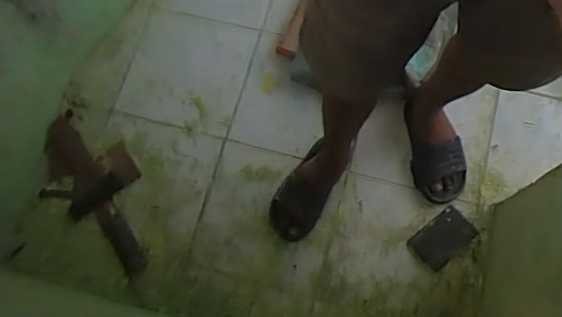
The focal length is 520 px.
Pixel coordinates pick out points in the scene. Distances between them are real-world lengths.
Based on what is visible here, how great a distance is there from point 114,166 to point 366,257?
634 mm

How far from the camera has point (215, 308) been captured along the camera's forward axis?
3.716 ft

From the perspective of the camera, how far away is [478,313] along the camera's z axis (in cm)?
107.8

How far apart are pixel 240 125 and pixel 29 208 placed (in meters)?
0.52

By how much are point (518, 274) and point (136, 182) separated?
33.60 inches

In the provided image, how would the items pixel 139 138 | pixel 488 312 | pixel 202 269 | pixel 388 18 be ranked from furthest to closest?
pixel 139 138 > pixel 202 269 > pixel 488 312 > pixel 388 18

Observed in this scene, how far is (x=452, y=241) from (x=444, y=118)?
278 millimetres

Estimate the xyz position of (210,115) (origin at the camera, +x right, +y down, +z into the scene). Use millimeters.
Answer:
(-177, -108, 1298)

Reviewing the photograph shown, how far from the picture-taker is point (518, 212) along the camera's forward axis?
1.06m

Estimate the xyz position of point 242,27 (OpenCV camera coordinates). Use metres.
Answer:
(-0.103, -0.346, 1.370)

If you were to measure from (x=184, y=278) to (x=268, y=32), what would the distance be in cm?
66.3

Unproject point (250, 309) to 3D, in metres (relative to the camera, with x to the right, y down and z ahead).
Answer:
(-0.067, 0.330, 1.134)

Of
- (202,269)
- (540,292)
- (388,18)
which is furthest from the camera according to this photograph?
(202,269)

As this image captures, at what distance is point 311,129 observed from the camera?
1274 mm

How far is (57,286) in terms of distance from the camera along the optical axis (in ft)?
3.74

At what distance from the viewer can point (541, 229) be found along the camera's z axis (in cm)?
90.1

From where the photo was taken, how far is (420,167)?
118.6 cm

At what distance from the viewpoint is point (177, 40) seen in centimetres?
135.2

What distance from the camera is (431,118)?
1.17 meters

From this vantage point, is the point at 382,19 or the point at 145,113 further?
the point at 145,113

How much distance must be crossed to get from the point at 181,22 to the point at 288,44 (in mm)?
294

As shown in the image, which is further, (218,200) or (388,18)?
(218,200)

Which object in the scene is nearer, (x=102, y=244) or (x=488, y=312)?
(x=488, y=312)
